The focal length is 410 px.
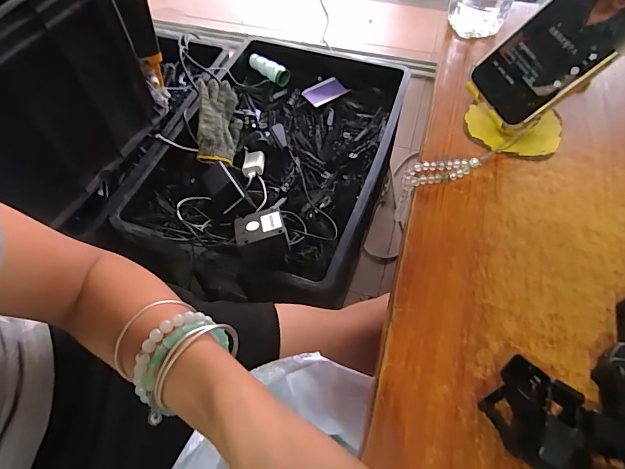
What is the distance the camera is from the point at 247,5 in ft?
5.44

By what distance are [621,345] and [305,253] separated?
0.50m

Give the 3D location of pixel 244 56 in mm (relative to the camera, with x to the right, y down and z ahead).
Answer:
(-168, -437, 1010)

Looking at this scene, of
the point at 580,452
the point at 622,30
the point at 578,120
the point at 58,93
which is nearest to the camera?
the point at 580,452

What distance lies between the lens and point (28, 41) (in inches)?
21.85

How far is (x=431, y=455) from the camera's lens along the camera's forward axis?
0.842 feet

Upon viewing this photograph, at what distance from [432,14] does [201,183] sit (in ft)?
4.19

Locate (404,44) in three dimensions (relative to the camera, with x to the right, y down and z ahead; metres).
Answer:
(0.338, -0.702, 1.515)

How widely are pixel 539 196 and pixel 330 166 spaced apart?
0.52 meters

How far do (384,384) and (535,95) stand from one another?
0.899 ft

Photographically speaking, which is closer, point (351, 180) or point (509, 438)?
point (509, 438)

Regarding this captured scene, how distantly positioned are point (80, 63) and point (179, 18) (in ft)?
3.77

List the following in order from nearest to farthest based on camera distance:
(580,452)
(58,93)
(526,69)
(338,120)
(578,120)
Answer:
(580,452) < (526,69) < (578,120) < (58,93) < (338,120)

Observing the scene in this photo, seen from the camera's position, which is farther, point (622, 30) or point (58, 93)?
point (58, 93)

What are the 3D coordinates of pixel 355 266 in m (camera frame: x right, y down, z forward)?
(0.106, 0.078, 1.005)

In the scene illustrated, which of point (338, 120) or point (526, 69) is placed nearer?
point (526, 69)

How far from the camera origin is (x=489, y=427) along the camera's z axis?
0.27m

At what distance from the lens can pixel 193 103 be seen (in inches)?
34.59

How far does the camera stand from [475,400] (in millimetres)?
276

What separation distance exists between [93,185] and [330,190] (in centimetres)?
43.5

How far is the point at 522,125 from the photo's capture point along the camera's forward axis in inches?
13.95

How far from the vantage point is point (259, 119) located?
93.1cm

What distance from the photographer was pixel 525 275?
0.33 meters
